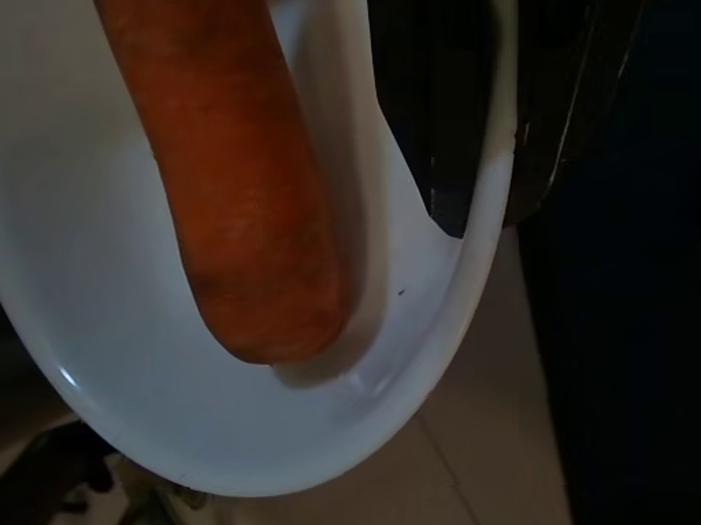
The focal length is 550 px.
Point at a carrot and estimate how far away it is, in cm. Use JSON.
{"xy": [186, 22], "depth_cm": 9.9}
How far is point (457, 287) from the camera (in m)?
0.08
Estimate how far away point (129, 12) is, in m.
0.10
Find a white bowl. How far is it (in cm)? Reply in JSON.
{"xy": [89, 278], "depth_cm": 14.1}
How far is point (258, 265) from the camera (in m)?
0.11
